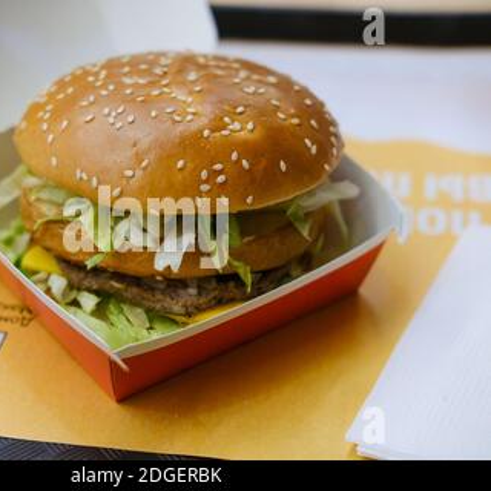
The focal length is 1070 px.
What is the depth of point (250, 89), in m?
0.343
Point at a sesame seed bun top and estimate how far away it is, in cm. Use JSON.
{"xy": [180, 129], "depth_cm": 32.4}
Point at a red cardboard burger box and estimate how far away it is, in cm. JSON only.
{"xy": [195, 338], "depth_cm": 32.2}
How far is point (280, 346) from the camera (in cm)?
34.8
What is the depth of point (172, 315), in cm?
33.8
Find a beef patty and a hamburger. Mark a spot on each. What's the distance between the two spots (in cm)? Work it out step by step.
Beef patty: pixel (175, 287), depth: about 33.6 cm
Hamburger: pixel (172, 178), depth: about 31.9 cm
Difference in the image plane: about 3.3 cm
Depth difference = 33.6 - 31.9 = 1.7 cm
Total distance = sqrt(difference in the image plane^2 + depth difference^2) = sqrt(3.3^2 + 1.7^2) = 3.7 cm
